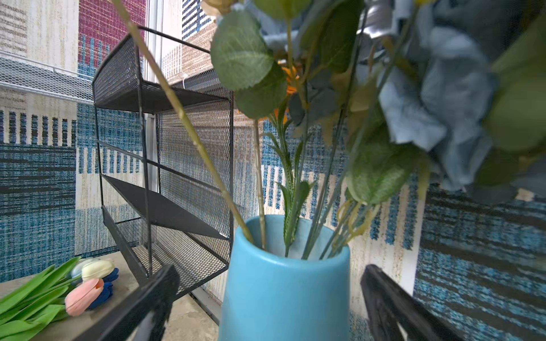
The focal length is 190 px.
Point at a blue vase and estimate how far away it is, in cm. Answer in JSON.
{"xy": [287, 296], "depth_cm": 8.9}
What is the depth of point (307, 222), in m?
0.143
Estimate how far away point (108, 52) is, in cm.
49.5
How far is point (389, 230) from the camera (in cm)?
20.1
